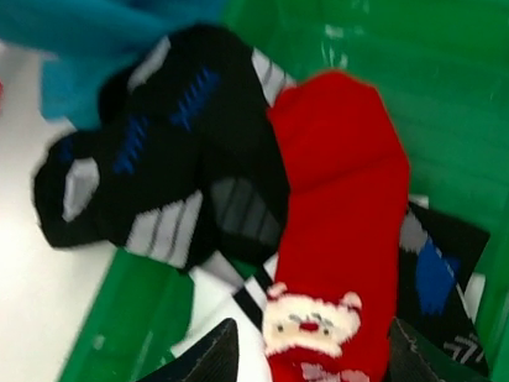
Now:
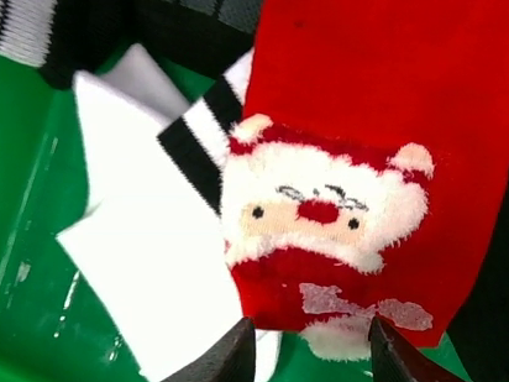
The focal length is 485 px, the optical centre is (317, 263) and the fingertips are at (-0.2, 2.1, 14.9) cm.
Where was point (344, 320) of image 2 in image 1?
out of view
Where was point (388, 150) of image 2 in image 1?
[340, 296]
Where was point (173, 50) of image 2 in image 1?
[237, 254]
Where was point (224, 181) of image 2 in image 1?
[264, 315]
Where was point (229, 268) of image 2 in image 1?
[266, 357]
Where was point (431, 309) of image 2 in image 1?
[368, 374]
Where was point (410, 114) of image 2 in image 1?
[349, 279]
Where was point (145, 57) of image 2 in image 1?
[222, 258]
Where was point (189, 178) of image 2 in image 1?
[247, 315]
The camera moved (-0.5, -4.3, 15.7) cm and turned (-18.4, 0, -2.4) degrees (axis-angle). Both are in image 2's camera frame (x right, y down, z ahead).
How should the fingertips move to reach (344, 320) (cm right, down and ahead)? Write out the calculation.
Same point in image 1: out of view, so can't triangulate
Depth by eye ~ 15.2 cm
Right of the camera = (x - centre x) * depth / focal length = (344 - 317) * 15.2 / 485 = 0.8 cm
Down from the camera = (y - centre y) * depth / focal length = (320 - 263) * 15.2 / 485 = 1.8 cm
Offset = (right, down, depth) - fingertips = (0.8, 1.8, 15.2) - (-0.2, 2.1, 14.9) = (1.0, -0.3, 0.3) cm
Between the fingers? yes
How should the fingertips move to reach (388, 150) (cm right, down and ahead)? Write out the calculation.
Same point in image 1: (340, 296)
Lens distortion: small
Without the rotation = (340, 296) rotated by (18.4, 0, 2.4) degrees = (343, 139)
Disparity in x = 343 - 388 = -45 px
Pixels from centre = 343 - 317 = 26 px
Depth = (focal length * move right - pixels from centre * move ahead) / disparity = (485 * (-0.5) - 26 * 15.7) / (-45) = (-242.5 - 408.2) / (-45) = -650.7 / (-45) = 14.5 cm
Right of the camera = (x - centre x) * depth / focal length = (388 - 317) * 14.5 / 485 = 2.1 cm
Down from the camera = (y - centre y) * depth / focal length = (150 - 263) * 14.5 / 485 = -3.4 cm
Offset = (right, down, depth) - fingertips = (2.1, -3.4, 14.5) - (-0.2, 2.1, 14.9) = (2.3, -5.5, -0.4) cm
Between the fingers? no
